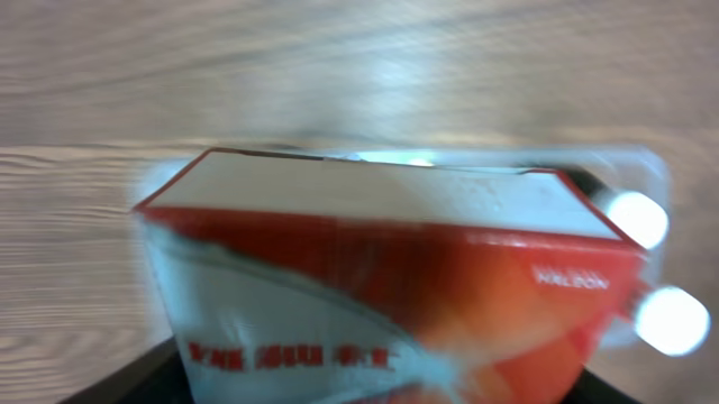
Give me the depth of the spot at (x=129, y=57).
The spot at (x=129, y=57) sits about 11.0 inches away.

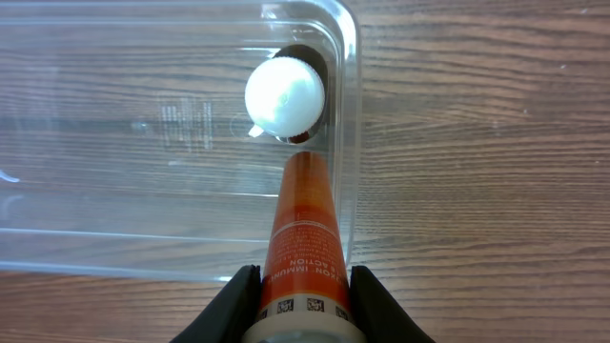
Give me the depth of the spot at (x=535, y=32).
The spot at (x=535, y=32) sits about 8.0 inches away.

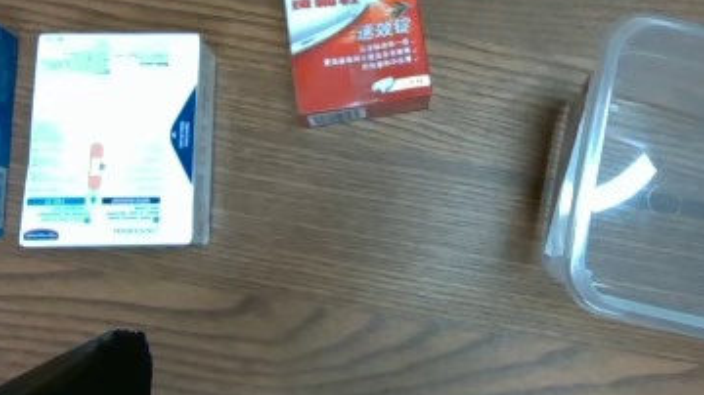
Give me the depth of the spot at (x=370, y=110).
The spot at (x=370, y=110) sits about 13.5 inches away.

